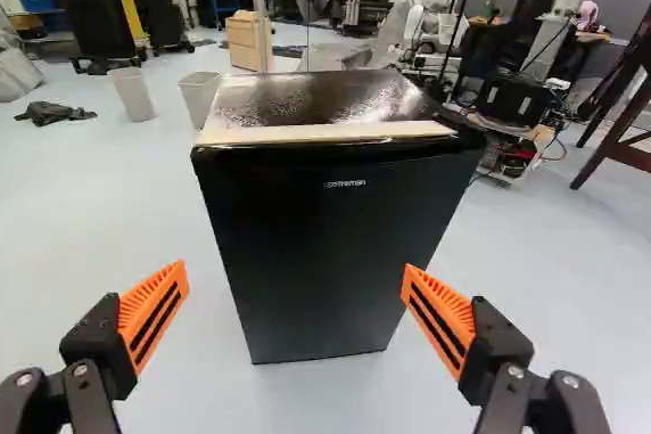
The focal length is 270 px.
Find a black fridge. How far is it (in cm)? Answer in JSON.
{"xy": [321, 232], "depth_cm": 52.5}
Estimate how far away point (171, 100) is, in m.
2.851
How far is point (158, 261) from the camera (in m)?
1.260
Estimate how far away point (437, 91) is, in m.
2.224
